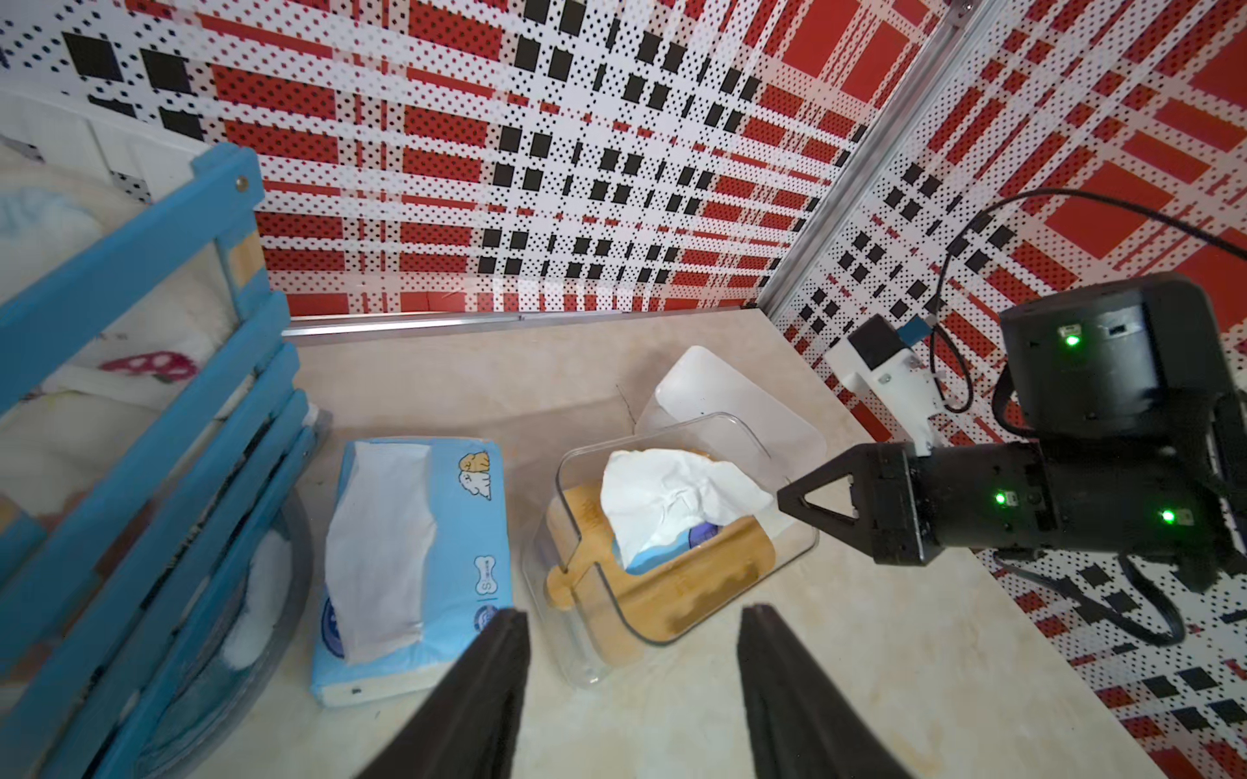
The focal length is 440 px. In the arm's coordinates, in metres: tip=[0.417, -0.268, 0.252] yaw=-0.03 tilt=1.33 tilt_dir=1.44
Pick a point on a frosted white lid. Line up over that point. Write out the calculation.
Frosted white lid: at (738, 398)
Going straight down, the gripper lands: below the image
Gap right in the image ≈ 0.208 m
Gap up in the image ≈ 0.333 m
Image right, in the arm's axes = (cos(yaw), sin(yaw)) = (cos(-0.03), sin(-0.03)) = (1.000, -0.030)
Image up, in the arm's axes = (-sin(yaw), cos(yaw)) = (0.030, 1.000)
Move = gap right × image right + gap up × image up = 0.208 × (1.000, -0.030) + 0.333 × (0.030, 1.000) = (0.218, 0.327) m
Goal = tip + move = (0.417, -0.268) + (0.218, 0.327) = (0.635, 0.059) m
Distance to move = √(0.218² + 0.327²) = 0.393 m
Lined up to begin with (within 0.02 m)? 0.393 ≥ 0.02, so no
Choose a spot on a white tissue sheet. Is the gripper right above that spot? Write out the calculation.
White tissue sheet: at (666, 495)
Going straight down, the gripper lands: below the image
Gap right in the image ≈ 0.076 m
Gap up in the image ≈ 0.136 m
Image right, in the arm's axes = (cos(yaw), sin(yaw)) = (cos(-0.03), sin(-0.03)) = (1.000, -0.030)
Image up, in the arm's axes = (-sin(yaw), cos(yaw)) = (0.030, 1.000)
Move = gap right × image right + gap up × image up = 0.076 × (1.000, -0.030) + 0.136 × (0.030, 1.000) = (0.080, 0.134) m
Goal = tip + move = (0.417, -0.268) + (0.080, 0.134) = (0.497, -0.134) m
Distance to move = √(0.080² + 0.134²) = 0.156 m
Lined up (within 0.02 m)? 0.156 ≥ 0.02, so no
